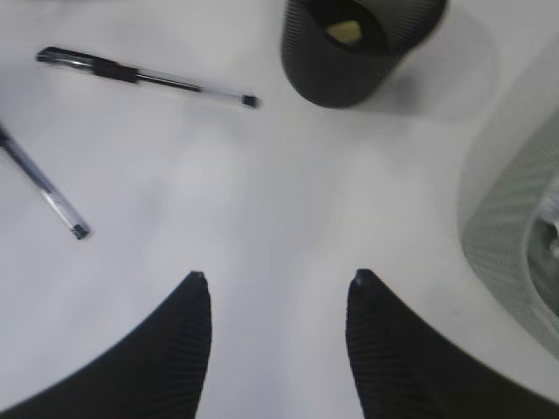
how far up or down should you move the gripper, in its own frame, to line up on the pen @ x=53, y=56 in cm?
3.6 up
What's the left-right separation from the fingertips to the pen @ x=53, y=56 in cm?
14.9 left
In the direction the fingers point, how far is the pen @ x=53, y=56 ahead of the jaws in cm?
21.3
